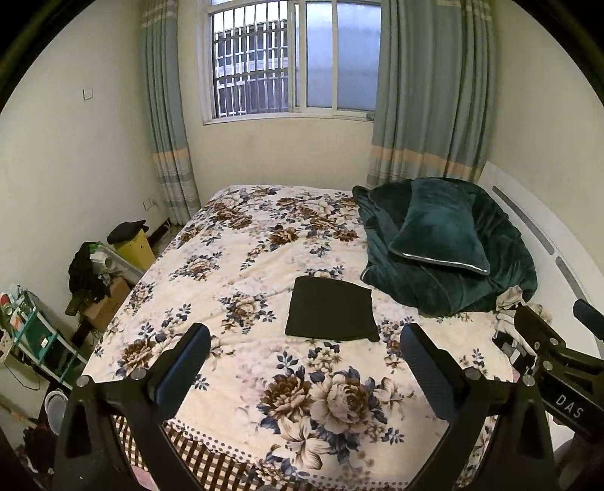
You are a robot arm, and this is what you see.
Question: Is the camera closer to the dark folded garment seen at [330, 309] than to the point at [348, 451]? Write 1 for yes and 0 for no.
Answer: 0

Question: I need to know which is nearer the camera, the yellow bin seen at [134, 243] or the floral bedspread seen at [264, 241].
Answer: floral bedspread

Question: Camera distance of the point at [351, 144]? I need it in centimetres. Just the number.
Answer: 122.8

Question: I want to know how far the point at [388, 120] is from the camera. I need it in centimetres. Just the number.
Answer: 102.4

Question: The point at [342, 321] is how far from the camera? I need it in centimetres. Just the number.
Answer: 63.9

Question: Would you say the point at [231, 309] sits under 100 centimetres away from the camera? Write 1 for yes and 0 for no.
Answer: 1

